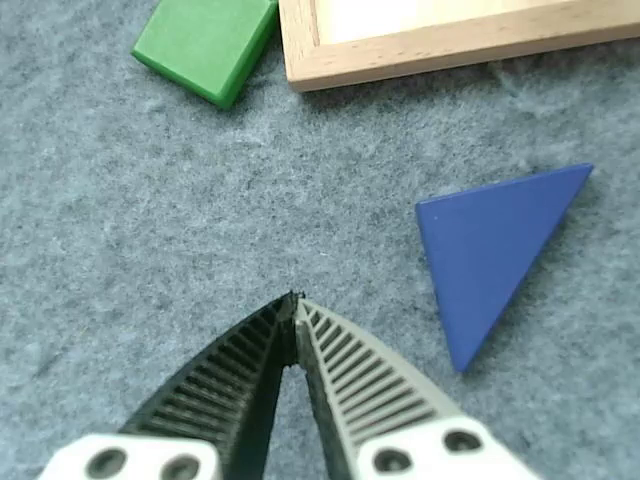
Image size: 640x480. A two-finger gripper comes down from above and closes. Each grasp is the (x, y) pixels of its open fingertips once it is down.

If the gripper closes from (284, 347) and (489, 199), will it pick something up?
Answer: No

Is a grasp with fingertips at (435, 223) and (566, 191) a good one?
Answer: No

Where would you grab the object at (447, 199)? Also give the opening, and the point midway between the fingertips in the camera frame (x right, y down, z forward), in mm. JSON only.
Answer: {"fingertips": [[386, 273], [617, 234]], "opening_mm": 61, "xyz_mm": [49, 4, 124]}

